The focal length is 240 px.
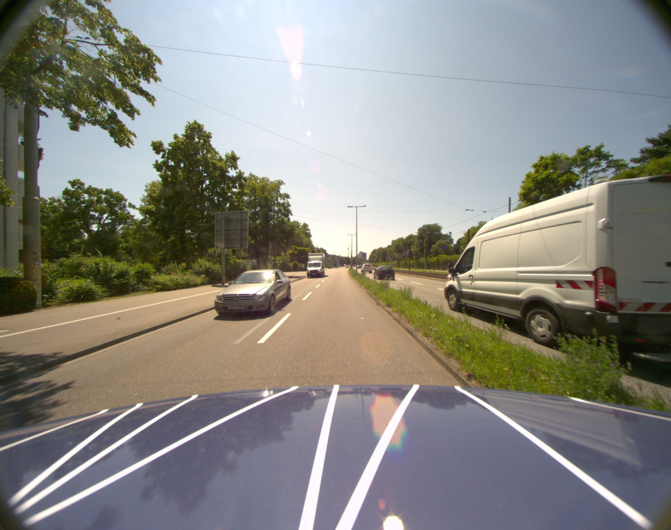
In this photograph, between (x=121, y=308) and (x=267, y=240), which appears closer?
(x=121, y=308)

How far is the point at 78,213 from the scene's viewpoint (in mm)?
33315

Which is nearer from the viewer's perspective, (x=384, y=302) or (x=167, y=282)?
(x=384, y=302)

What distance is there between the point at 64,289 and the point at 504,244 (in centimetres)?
1427

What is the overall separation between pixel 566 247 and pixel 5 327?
41.2ft

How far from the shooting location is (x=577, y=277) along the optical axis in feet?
11.7

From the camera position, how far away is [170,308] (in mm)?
8995

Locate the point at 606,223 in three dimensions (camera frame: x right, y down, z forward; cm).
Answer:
(373, -61, 325)

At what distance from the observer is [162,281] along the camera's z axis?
1328cm

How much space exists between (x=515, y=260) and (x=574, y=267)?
123 centimetres

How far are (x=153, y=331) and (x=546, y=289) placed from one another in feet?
28.3

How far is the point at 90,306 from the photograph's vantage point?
920 cm

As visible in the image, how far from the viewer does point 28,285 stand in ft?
24.8

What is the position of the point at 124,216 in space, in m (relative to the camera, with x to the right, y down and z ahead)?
(-33.21, -7.92, 36.91)

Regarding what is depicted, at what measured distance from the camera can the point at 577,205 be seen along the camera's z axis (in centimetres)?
368

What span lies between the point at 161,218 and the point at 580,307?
30.4m

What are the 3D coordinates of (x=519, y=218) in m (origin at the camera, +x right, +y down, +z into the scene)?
(3.81, -1.03, 4.92)

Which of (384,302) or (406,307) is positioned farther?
(384,302)

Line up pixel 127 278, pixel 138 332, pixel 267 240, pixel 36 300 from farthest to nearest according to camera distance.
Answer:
pixel 267 240
pixel 127 278
pixel 36 300
pixel 138 332

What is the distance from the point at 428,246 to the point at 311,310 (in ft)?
229

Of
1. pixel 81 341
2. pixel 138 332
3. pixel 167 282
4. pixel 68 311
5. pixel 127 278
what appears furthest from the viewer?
pixel 167 282

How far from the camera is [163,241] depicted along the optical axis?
1330 inches

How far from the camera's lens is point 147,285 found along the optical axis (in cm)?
1364
